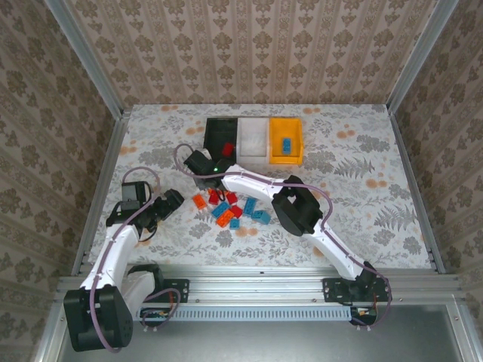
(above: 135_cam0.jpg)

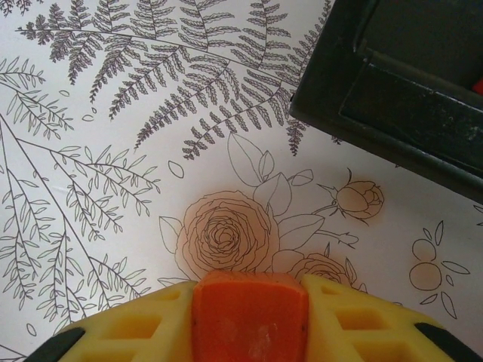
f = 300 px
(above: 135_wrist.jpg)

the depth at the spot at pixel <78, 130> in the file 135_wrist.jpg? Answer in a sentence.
The spot at pixel <78, 130> in the file 135_wrist.jpg has a depth from the camera of 128 millimeters.

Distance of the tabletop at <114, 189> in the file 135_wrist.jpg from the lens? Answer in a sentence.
The z-distance from the camera to the tabletop at <114, 189> in the file 135_wrist.jpg is 124 millimeters.

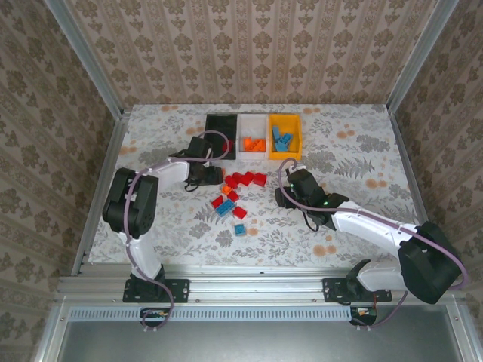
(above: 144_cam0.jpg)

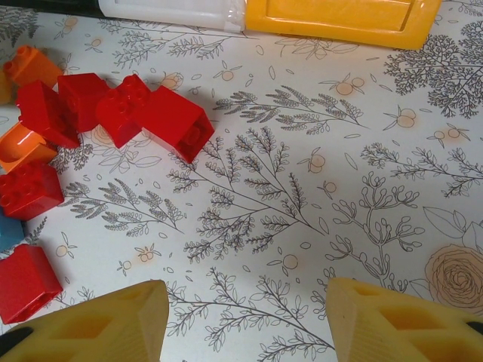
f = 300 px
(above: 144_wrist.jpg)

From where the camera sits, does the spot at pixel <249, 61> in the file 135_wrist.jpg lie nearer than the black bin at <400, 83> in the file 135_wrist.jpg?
No

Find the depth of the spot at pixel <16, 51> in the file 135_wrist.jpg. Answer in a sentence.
The spot at pixel <16, 51> in the file 135_wrist.jpg lies at roughly 135 millimeters from the camera.

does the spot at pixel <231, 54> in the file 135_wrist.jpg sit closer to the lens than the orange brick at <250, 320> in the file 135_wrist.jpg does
No

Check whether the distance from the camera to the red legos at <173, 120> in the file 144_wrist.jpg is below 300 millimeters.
Yes

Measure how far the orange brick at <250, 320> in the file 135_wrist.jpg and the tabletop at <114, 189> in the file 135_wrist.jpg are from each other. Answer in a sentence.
The 3D distance between the orange brick at <250, 320> in the file 135_wrist.jpg and the tabletop at <114, 189> in the file 135_wrist.jpg comes to 79 millimeters.

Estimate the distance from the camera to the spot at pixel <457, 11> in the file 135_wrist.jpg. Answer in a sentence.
The spot at pixel <457, 11> in the file 135_wrist.jpg sits 132 millimeters from the camera.

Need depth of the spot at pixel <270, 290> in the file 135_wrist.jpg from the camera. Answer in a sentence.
The camera is separated from the spot at pixel <270, 290> in the file 135_wrist.jpg by 82 millimeters.

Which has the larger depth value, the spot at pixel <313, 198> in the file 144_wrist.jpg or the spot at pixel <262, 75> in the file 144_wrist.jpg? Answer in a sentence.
Comparing the spot at pixel <313, 198> in the file 144_wrist.jpg with the spot at pixel <262, 75> in the file 144_wrist.jpg, the object at greater depth is the spot at pixel <262, 75> in the file 144_wrist.jpg.

